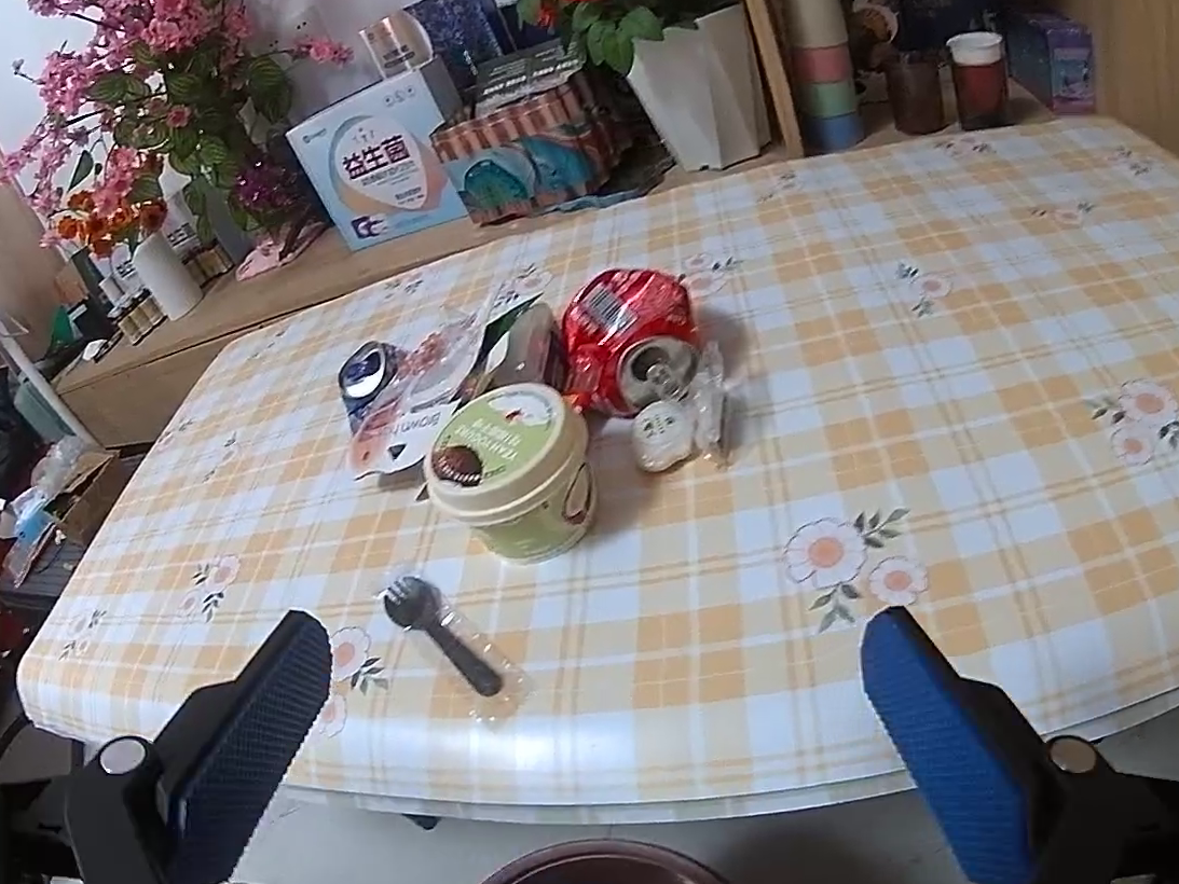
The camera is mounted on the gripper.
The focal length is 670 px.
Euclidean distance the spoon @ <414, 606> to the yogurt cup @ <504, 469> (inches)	4
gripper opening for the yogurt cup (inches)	4
